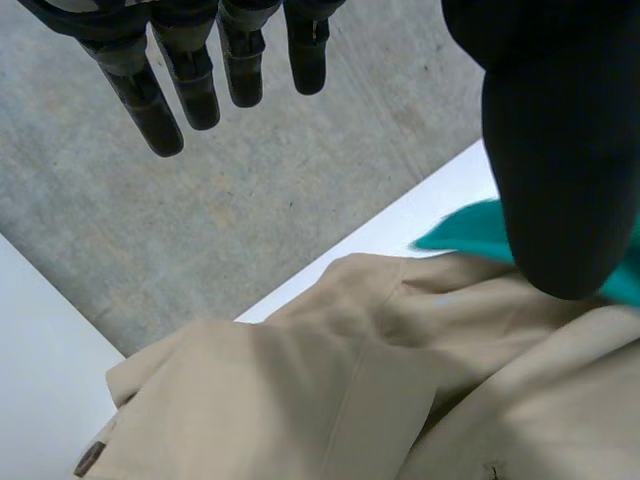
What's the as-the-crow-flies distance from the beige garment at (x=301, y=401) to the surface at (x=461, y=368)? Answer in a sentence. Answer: The direct distance between the beige garment at (x=301, y=401) and the surface at (x=461, y=368) works out to 3.3 inches.
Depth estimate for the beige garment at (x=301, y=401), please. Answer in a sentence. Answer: The camera depth at the beige garment at (x=301, y=401) is 7.6 inches.
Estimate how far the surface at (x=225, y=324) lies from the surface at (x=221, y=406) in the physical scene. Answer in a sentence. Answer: In the real scene, the surface at (x=221, y=406) and the surface at (x=225, y=324) are separated by 1.9 inches, point to point.
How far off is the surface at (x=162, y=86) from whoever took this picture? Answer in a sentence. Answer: The estimated depth of the surface at (x=162, y=86) from the camera is 22.0 inches.
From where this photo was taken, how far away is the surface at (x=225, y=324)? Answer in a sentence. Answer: The surface at (x=225, y=324) is at a depth of 9.0 inches.
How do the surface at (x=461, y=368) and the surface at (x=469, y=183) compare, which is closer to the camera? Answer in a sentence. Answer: Out of the surface at (x=461, y=368) and the surface at (x=469, y=183), closest to the camera is the surface at (x=461, y=368).
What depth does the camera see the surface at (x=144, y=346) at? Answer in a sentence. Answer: The distance between the lens and the surface at (x=144, y=346) is 25.0 inches.
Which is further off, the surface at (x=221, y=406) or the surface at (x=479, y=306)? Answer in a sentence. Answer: Seen from the camera, of the surface at (x=221, y=406) and the surface at (x=479, y=306) the further one is the surface at (x=479, y=306).
